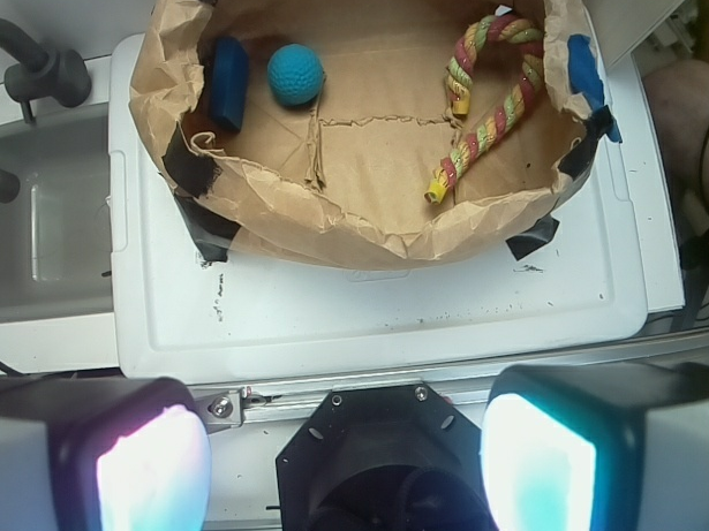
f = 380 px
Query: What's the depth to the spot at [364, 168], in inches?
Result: It's roughly 11.4 inches from the lens.
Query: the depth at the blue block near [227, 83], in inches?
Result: The camera is 10.5 inches from the blue block near [227, 83].
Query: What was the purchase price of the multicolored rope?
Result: The price of the rope cannot be determined from the photo.
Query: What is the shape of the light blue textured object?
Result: The light blue textured object is round, like a sphere.
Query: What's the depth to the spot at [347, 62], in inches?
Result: 11.7 inches, roughly.
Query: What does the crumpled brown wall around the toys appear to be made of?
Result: Brown paper
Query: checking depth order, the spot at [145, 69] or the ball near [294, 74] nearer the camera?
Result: The closer one is the spot at [145, 69].
